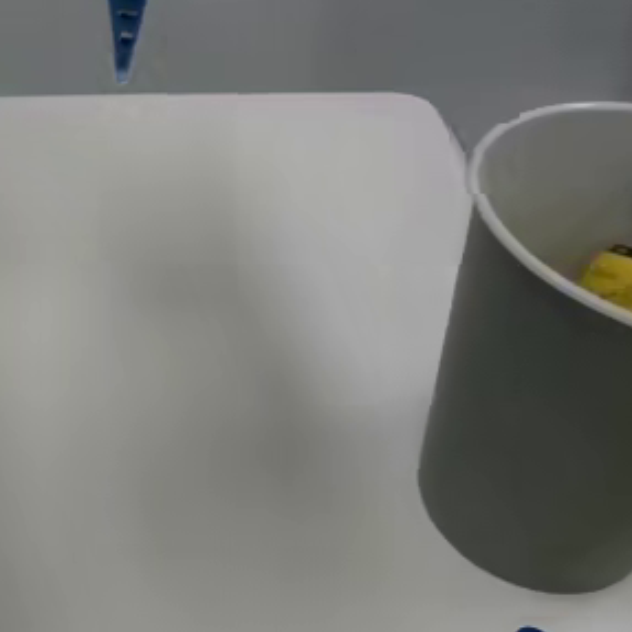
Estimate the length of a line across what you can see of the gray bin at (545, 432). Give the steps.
Actual size ≈ 28.3 cm
Edges: (574, 106), (574, 591)
Size in pixels = 591 − 106 = 485 px
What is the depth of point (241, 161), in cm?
85.3
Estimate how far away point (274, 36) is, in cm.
175.4
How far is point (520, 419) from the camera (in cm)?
44.3
